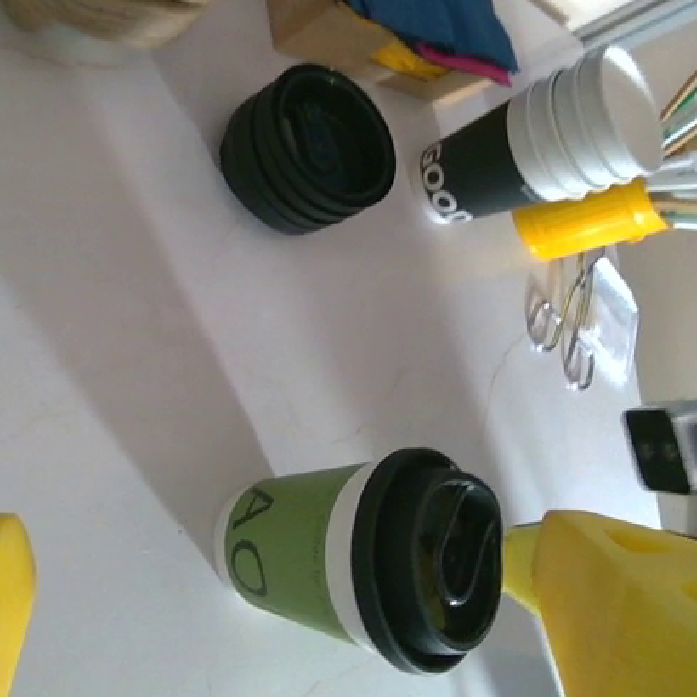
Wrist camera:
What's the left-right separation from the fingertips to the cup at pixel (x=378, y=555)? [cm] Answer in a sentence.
Compared with the fingertips, the cup at pixel (x=378, y=555) sits off to the side by 3.8 centimetres right.

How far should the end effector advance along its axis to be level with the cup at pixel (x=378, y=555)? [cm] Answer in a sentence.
For the fingertips to be even with the cup at pixel (x=378, y=555), the arm must advance 11.9 centimetres.

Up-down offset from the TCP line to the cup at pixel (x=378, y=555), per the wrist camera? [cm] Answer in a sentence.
In the eye-in-hand camera, the up/down gap between the gripper's aim and the cup at pixel (x=378, y=555) is 12.7 centimetres down.

